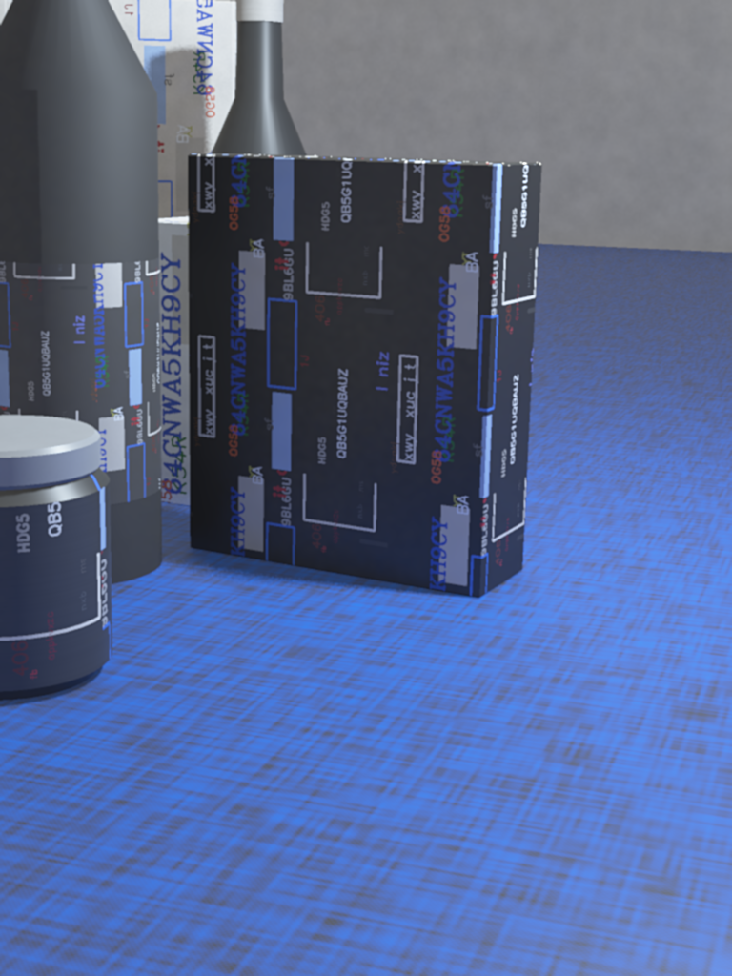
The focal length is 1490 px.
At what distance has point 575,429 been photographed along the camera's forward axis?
1140 millimetres

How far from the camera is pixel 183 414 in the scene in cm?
86.9

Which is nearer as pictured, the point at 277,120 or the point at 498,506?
the point at 498,506

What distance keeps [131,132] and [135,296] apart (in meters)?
0.076

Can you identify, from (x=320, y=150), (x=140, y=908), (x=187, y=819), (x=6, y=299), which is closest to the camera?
(x=140, y=908)

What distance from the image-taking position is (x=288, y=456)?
0.752 metres

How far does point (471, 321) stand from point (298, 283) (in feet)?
0.306

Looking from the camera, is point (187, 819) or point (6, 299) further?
point (6, 299)

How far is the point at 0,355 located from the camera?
0.702m

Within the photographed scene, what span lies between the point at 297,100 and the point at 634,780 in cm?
289.9

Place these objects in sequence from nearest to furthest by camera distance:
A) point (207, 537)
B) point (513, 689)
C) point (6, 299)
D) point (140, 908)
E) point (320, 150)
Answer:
point (140, 908) < point (513, 689) < point (6, 299) < point (207, 537) < point (320, 150)

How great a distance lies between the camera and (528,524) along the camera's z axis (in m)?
0.856

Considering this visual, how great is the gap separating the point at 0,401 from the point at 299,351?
0.479 feet

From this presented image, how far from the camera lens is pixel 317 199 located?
71.6cm

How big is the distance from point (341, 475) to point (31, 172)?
0.205 metres

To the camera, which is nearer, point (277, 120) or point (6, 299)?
point (6, 299)

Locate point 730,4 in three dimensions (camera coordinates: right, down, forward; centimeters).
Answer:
(71.3, -94.6, 291.6)

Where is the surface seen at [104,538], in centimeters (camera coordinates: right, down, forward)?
(-10.4, 2.0, 59.1)

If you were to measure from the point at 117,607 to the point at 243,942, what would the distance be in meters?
0.303

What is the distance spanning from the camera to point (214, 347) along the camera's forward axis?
76.0 centimetres

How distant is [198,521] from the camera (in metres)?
0.786

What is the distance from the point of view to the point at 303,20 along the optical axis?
10.517 feet

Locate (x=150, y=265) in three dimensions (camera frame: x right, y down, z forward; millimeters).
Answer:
(-103, -107, 714)
